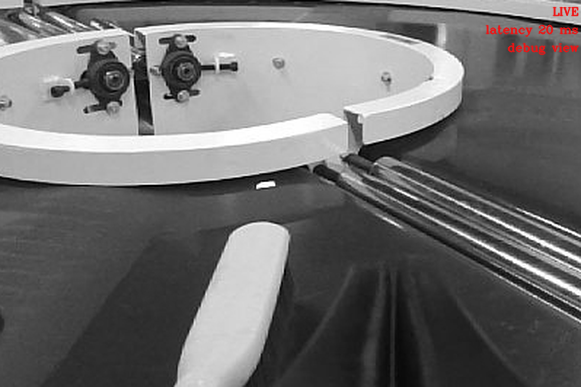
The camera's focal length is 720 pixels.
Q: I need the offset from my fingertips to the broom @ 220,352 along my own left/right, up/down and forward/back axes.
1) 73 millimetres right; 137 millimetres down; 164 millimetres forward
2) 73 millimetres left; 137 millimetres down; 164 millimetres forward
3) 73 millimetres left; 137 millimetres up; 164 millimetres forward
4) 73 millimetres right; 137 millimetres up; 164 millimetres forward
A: 2) 73 millimetres left; 137 millimetres down; 164 millimetres forward
